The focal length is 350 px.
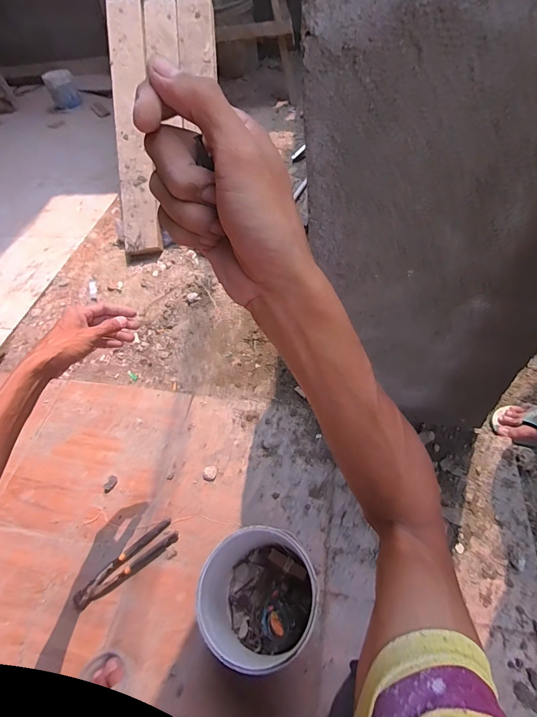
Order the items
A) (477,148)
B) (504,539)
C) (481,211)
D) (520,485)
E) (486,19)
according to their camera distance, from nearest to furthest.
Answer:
(486,19) < (477,148) < (481,211) < (504,539) < (520,485)

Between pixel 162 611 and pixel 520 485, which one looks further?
pixel 520 485

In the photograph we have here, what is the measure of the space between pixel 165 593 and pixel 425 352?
0.699 metres

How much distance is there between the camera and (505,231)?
45.1 centimetres

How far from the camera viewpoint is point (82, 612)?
704 millimetres

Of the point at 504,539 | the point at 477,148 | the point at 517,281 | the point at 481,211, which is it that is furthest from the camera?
the point at 504,539

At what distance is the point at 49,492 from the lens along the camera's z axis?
2.852ft

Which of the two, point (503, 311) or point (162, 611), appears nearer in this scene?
point (503, 311)

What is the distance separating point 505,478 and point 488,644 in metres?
0.320

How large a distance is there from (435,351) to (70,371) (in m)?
1.003

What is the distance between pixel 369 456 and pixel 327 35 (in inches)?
15.15

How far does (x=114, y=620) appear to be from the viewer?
69.2 centimetres

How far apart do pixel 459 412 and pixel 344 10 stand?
76.6 cm

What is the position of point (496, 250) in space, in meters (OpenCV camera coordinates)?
(0.305, -0.144, 0.474)

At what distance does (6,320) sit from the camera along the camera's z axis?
3.971ft

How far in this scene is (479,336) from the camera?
0.612 m

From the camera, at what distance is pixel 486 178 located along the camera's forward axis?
40.4cm

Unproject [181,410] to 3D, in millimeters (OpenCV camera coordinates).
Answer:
(-239, 143, 972)

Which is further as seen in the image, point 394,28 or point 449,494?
point 449,494

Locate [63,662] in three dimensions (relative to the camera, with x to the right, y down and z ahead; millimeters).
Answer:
(-380, 564, 658)

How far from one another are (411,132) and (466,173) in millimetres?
84

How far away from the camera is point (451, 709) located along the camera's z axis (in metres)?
0.202

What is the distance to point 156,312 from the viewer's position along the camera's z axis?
1.158 meters
